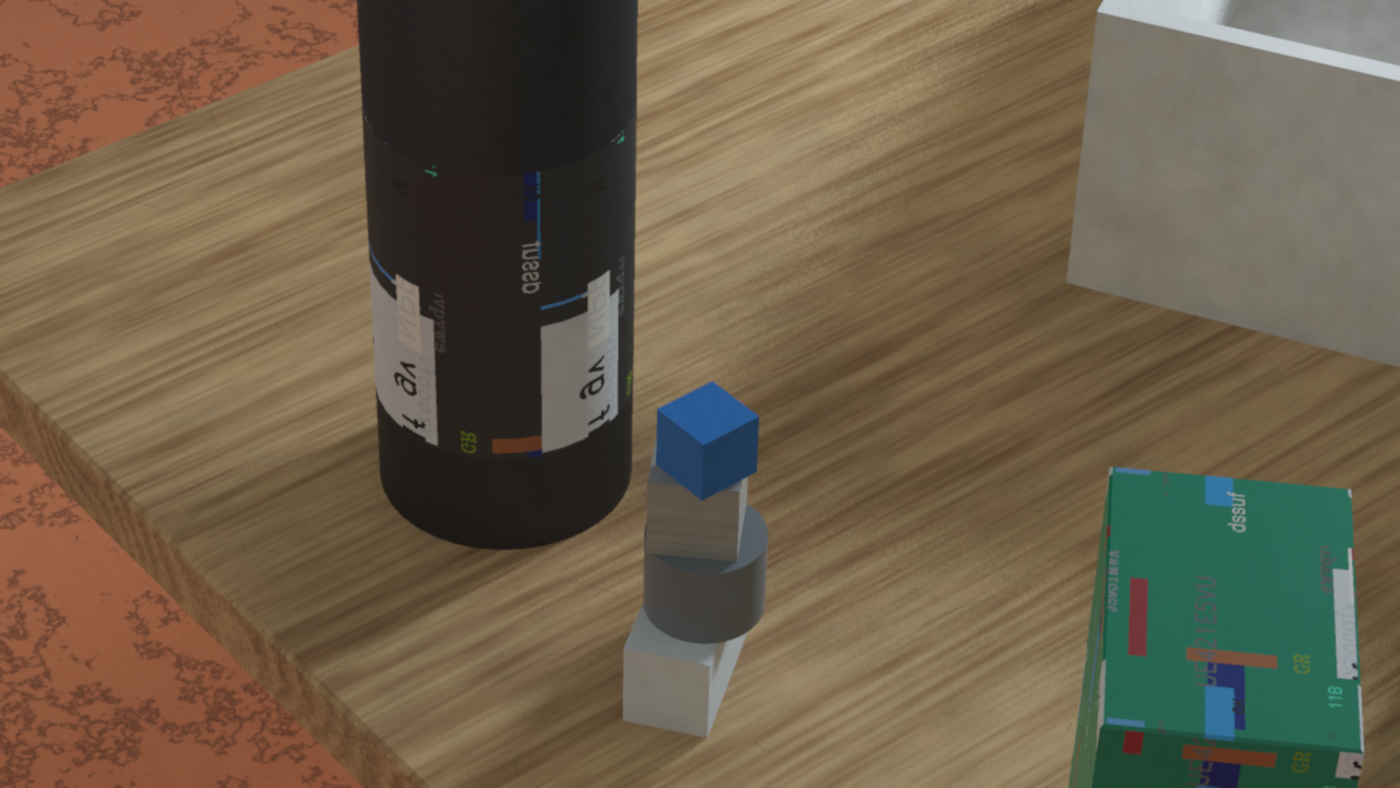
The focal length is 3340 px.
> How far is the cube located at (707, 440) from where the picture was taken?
100.6 cm
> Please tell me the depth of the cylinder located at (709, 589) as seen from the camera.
103.8 cm
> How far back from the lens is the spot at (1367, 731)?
107.4 cm
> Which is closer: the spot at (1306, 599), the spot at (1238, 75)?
the spot at (1306, 599)
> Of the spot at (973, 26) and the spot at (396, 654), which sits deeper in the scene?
the spot at (973, 26)
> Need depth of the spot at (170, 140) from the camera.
131.8 cm
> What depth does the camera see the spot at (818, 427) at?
118.8 cm
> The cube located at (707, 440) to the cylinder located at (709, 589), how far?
5.7 cm
